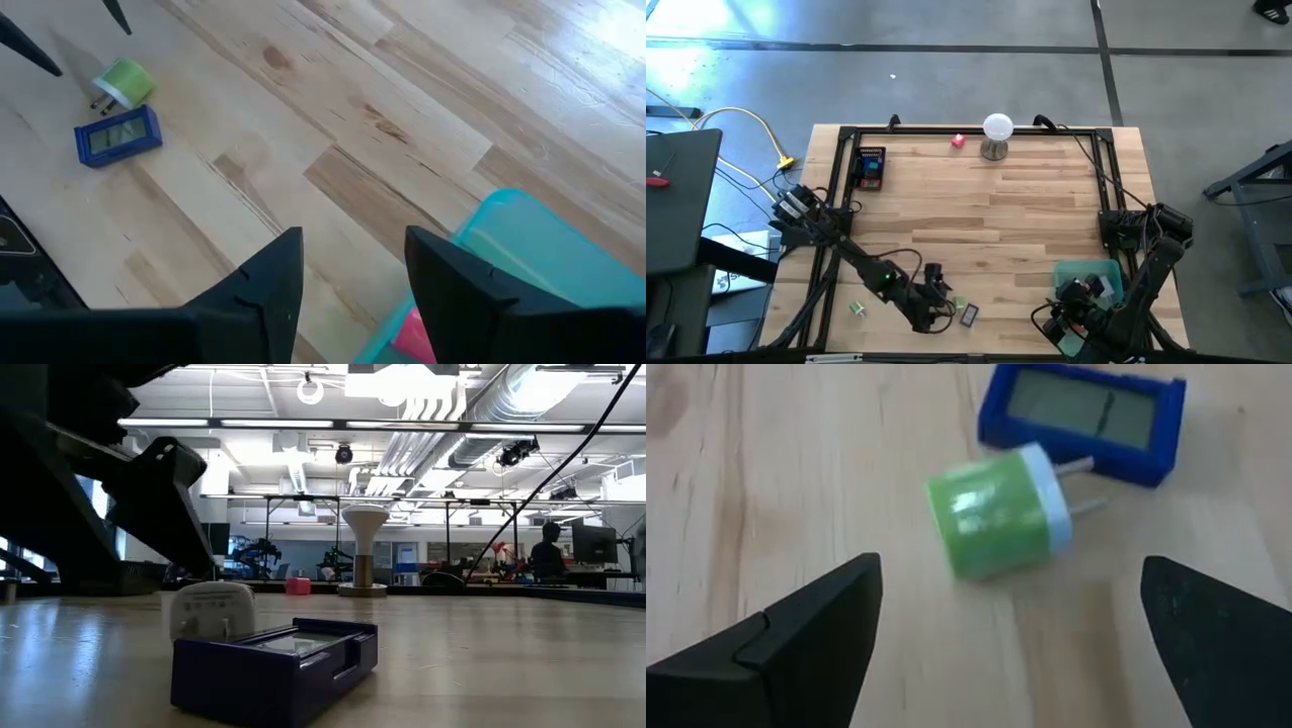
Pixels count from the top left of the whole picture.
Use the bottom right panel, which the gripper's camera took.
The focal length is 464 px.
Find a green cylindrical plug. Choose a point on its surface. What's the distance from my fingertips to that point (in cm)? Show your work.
Where the fingertips would meet: at (1012, 584), depth: about 11.0 cm
Green cylindrical plug: at (999, 511), depth: about 12.4 cm
Forward = object depth - fingertip depth = 12.4 - 11.0 = 1.4 cm
Right of the fingertips: about -0.2 cm
Down from the fingertips: about -1.7 cm
Total distance = sqrt(forward^2 + right^2 + down^2) = sqrt(1.4^2 + (-0.2)^2 + (-1.7)^2) = 2.2 cm
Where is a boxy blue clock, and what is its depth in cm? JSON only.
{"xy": [1081, 409], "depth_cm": 15.2}
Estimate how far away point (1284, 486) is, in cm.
15.3
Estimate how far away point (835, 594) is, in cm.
8.4
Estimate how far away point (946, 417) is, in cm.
16.7
